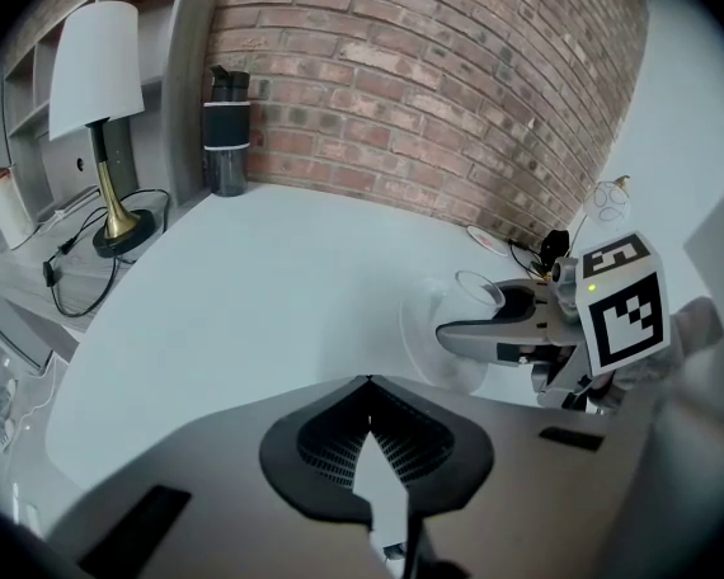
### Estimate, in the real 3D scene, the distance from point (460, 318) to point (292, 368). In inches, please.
Measured in 3D, the distance from point (460, 318) to point (292, 368) is 6.2 inches.

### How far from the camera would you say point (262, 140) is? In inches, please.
In this image, the depth of point (262, 140) is roughly 13.8 inches.

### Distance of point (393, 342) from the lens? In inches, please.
Looking through the camera, point (393, 342) is about 8.0 inches away.

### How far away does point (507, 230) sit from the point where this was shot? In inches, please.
From the viewpoint of this photo, point (507, 230) is 23.6 inches away.

